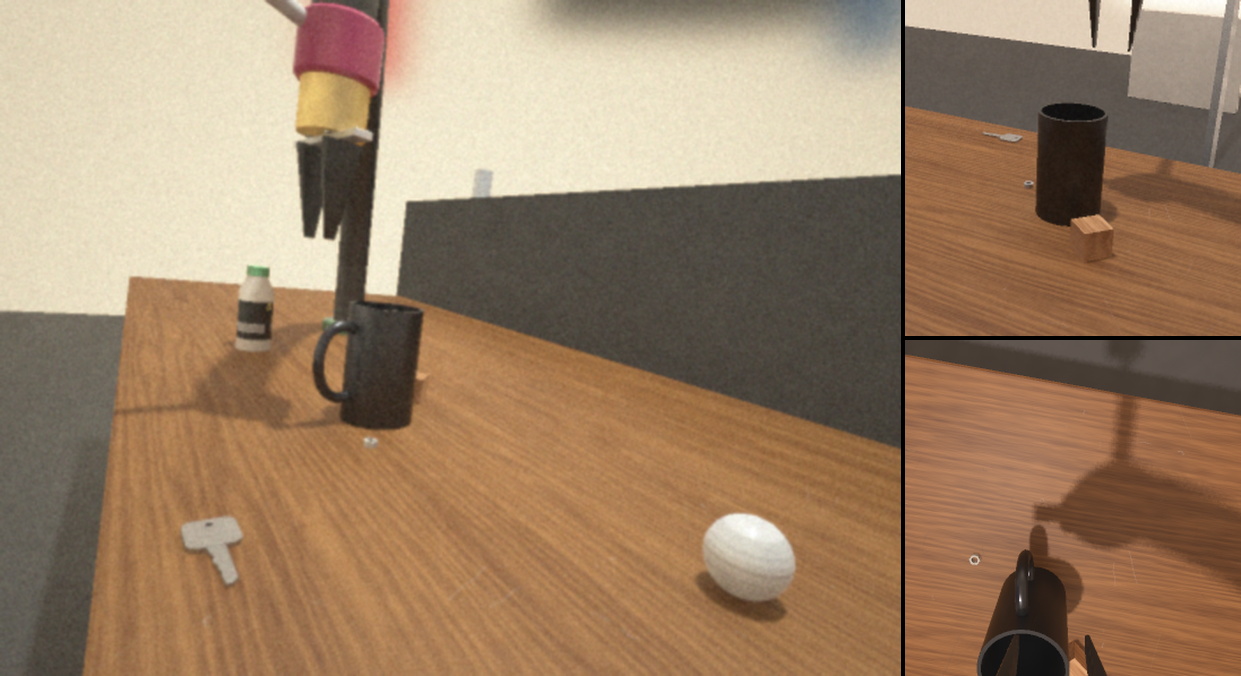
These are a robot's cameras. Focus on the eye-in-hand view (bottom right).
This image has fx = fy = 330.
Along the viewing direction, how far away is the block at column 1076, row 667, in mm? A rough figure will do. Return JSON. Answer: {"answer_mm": 333}
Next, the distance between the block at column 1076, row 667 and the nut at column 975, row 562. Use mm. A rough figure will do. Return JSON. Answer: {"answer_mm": 145}
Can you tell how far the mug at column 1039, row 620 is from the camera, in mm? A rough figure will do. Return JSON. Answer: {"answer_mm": 246}
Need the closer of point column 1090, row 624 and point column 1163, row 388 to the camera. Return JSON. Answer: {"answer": "point column 1090, row 624"}
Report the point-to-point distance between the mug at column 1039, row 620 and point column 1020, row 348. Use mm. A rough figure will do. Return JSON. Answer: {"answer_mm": 809}
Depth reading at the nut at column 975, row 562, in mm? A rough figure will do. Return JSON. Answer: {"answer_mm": 327}
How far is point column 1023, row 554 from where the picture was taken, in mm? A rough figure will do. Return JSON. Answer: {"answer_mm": 269}
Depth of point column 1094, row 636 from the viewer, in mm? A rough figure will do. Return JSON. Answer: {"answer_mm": 357}
